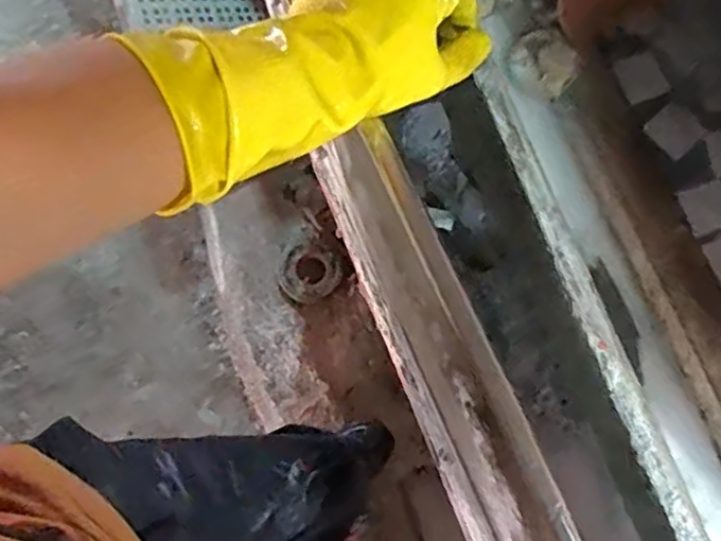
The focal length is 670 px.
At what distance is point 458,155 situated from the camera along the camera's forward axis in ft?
3.449

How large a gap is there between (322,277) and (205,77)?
0.912 metres

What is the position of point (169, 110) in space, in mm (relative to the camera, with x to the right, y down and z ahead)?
(-90, -75, 338)

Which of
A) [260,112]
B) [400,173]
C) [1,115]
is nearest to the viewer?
[1,115]

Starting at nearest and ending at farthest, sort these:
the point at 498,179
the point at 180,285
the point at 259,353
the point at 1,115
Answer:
1. the point at 1,115
2. the point at 498,179
3. the point at 259,353
4. the point at 180,285

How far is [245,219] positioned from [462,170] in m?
0.460

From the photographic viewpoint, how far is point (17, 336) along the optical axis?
1.305 m

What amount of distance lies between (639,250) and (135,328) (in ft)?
3.301

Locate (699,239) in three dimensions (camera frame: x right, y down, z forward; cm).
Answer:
(34.4, -3.2, 66.0)

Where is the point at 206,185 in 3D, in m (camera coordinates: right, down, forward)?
(-0.077, -0.043, 0.354)

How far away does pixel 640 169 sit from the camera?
68.6 cm

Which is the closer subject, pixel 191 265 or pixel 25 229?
pixel 25 229

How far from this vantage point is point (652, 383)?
63.0 centimetres

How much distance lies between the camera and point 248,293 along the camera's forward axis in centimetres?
127.8

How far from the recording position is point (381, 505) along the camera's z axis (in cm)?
117.0

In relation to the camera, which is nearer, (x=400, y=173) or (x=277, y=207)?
(x=400, y=173)

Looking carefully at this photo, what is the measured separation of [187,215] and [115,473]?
0.865 meters

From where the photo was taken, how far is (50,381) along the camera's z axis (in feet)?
4.279

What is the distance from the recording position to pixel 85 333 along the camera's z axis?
4.387 feet

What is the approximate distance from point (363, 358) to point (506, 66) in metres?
0.710

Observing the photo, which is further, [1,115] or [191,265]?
[191,265]

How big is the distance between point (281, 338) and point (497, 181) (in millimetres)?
490

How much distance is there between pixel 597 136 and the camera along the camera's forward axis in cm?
69.7
